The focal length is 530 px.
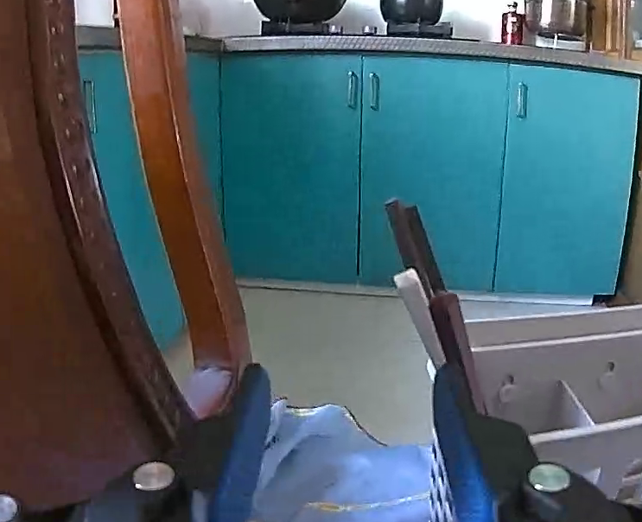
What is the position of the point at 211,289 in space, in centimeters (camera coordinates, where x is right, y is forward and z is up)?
(-6.9, 32.9, -1.8)

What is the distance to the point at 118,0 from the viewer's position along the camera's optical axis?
0.27 m

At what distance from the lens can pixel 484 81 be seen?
1399 mm

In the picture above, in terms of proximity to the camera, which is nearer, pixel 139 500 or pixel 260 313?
pixel 139 500

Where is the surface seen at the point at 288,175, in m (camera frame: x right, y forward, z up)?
(-0.100, 1.585, 0.256)

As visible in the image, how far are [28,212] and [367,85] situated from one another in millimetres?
1393

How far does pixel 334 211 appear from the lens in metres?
1.60

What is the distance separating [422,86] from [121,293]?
4.493ft

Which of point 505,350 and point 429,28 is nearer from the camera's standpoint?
point 505,350

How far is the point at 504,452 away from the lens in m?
0.08

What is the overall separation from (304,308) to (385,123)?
23.60 inches

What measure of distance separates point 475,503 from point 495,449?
0.01 meters

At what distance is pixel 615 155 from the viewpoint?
140.2cm

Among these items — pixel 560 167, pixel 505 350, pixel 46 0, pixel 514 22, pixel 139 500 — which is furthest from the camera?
pixel 514 22

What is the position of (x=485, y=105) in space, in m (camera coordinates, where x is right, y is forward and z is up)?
(0.468, 1.423, 0.445)

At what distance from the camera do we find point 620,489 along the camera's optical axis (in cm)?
19.7

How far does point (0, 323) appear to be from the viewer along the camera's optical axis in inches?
5.96

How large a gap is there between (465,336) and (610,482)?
116mm

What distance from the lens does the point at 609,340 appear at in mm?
244

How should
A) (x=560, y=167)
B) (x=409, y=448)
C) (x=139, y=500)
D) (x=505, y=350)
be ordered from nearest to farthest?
(x=139, y=500) → (x=505, y=350) → (x=409, y=448) → (x=560, y=167)

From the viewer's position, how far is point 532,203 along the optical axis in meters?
1.50

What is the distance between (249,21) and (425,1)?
708 mm

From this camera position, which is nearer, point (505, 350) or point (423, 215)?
point (505, 350)
